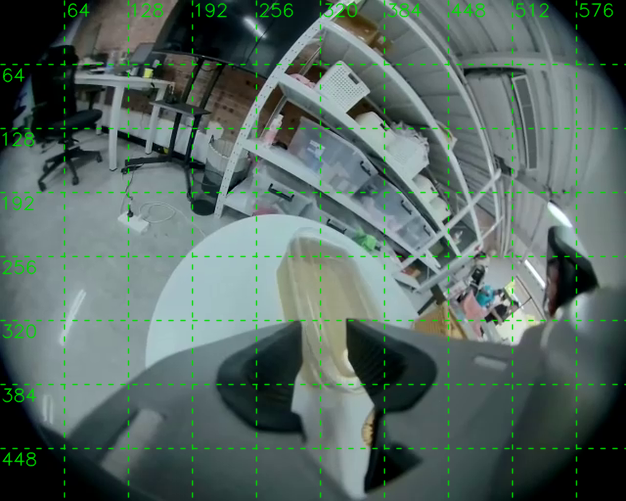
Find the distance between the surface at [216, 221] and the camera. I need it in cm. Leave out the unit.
94.6

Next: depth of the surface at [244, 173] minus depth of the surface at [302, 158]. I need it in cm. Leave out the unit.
21.3

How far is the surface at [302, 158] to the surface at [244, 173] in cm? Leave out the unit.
60.2

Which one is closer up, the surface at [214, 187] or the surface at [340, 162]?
surface at [340, 162]

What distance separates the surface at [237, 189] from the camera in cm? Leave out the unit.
106.3

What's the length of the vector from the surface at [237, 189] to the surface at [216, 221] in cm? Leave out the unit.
32.1

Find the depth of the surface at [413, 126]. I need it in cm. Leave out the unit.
87.7

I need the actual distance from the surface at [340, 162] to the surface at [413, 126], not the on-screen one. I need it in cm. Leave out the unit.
82.3

